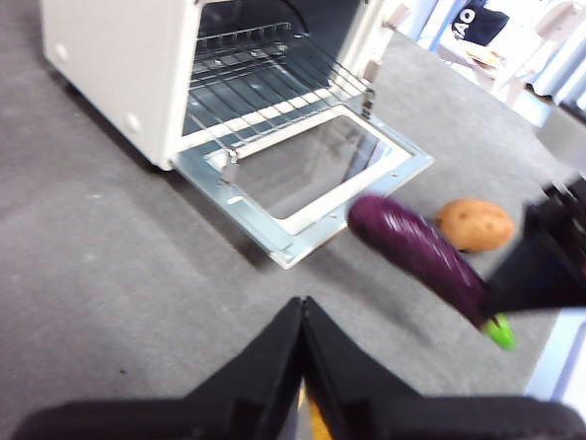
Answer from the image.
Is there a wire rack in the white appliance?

Yes, there is.

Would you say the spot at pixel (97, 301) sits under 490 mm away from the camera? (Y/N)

Y.

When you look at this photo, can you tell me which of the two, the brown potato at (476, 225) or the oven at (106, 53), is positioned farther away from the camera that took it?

The brown potato is deeper.

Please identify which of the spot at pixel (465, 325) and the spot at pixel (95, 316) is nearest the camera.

the spot at pixel (95, 316)

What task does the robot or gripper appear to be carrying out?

It seems to be moving toy-like food items around a small toaster oven, with a purple one being held up near its open door.

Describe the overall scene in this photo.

A small white toaster oven stands with its door open on a dark grey surface, showing a wire rack inside. A dark gripper on the right is by a purple eggplant with a green end, and a brown potato-like item lies nearby. Another dark gripper points in from the bottom edge, with something yellow-orange partly hidden behind it.

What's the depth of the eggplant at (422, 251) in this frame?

I'd estimate 346 mm.

